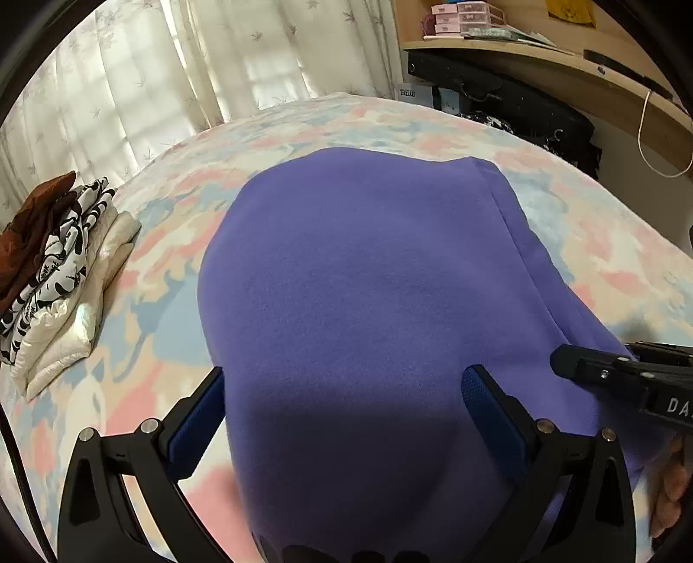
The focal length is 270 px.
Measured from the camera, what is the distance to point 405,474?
0.074m

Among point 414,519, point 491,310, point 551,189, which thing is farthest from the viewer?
point 551,189

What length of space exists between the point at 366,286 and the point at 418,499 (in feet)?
0.279

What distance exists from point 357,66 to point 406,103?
45.0 cm

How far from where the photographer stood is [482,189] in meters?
0.145

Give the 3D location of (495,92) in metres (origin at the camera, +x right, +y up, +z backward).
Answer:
(0.479, 0.639, -0.561)

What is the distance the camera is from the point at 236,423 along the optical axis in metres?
0.079

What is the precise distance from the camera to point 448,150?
37.2 centimetres

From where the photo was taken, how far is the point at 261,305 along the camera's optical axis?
10.0 centimetres

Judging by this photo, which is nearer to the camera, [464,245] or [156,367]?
[464,245]

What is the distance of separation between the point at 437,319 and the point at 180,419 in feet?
0.338

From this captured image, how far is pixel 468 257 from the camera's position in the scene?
126 mm

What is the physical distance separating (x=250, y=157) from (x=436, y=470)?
575 millimetres

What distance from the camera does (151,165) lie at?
0.780 m

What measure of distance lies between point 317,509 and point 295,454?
2.2cm

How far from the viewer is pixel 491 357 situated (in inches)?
4.17

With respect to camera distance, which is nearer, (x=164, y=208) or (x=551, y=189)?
(x=551, y=189)

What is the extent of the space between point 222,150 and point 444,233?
0.661 metres

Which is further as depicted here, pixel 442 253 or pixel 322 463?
pixel 442 253

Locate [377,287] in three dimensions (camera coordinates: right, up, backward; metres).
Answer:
(0.014, 0.003, -0.108)

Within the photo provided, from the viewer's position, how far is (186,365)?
17.7 cm

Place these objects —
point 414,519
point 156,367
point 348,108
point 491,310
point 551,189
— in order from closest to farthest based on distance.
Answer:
point 414,519 → point 491,310 → point 156,367 → point 551,189 → point 348,108

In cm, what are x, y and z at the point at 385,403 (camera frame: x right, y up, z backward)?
(1.4, -3.7, -8.5)
